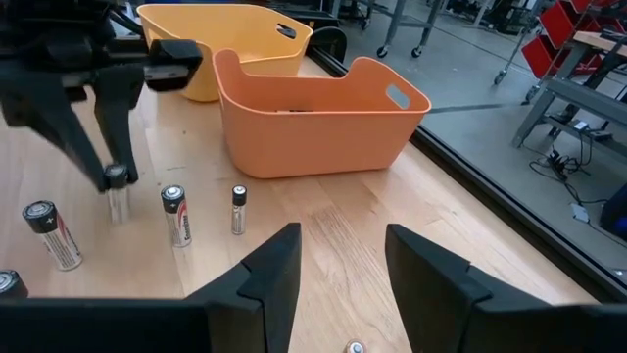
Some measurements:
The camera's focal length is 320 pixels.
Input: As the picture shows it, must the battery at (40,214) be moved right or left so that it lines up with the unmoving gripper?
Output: right
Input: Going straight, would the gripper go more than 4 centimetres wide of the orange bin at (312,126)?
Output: no
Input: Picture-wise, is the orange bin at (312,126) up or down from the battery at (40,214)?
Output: up
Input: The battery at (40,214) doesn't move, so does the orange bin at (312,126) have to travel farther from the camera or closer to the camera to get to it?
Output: closer
